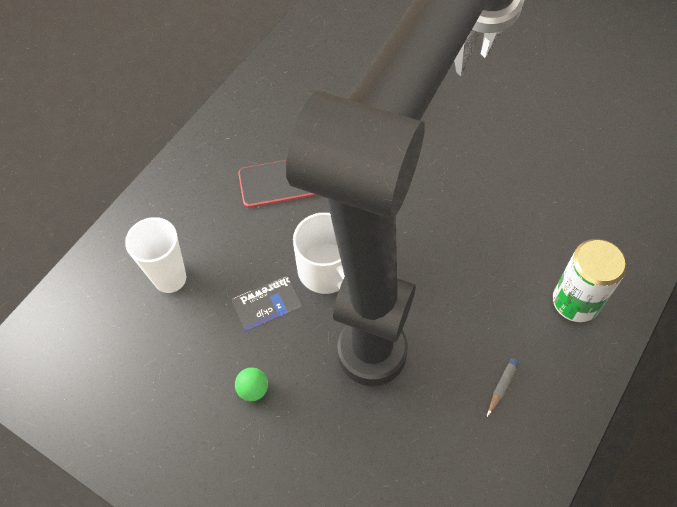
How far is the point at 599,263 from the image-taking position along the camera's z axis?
0.931 meters

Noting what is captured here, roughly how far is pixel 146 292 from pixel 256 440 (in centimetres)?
26.9

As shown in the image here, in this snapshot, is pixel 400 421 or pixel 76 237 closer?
pixel 400 421

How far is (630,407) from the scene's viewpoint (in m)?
1.820

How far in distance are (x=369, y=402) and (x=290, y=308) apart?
0.568 feet

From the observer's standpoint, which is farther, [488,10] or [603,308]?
[603,308]

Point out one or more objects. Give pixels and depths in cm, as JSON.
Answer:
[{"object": "mug", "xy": [318, 250], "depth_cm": 108.3}, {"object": "card", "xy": [266, 303], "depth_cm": 104.8}]

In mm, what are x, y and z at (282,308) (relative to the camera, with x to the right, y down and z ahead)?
(-78, 77, 1043)

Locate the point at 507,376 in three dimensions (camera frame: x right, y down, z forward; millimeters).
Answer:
(220, 161, 977)

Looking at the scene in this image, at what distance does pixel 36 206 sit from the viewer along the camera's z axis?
7.007 ft

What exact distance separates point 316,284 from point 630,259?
450 mm

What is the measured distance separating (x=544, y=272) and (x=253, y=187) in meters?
0.445

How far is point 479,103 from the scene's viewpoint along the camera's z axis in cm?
121.2

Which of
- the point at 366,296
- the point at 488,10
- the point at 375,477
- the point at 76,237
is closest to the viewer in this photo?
the point at 366,296

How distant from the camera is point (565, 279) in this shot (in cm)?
97.6

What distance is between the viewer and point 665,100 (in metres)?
1.206

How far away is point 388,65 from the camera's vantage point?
0.539 metres

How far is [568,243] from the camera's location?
3.556 ft
